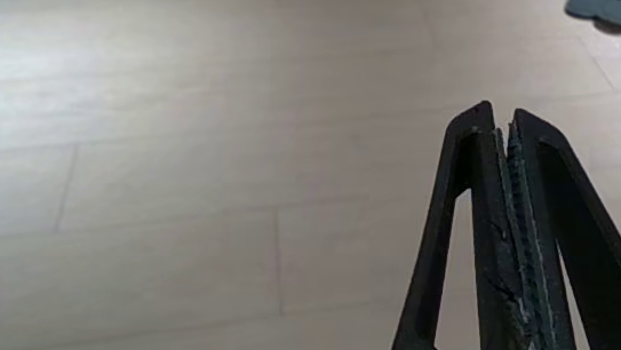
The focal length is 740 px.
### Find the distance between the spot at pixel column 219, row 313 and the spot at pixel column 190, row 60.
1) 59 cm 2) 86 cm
1

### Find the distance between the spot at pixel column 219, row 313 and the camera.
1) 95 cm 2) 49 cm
1

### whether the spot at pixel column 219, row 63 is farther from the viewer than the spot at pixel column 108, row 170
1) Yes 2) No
1

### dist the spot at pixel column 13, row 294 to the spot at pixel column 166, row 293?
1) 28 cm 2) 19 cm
2

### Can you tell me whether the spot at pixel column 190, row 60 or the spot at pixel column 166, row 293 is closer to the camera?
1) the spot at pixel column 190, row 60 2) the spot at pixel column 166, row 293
2

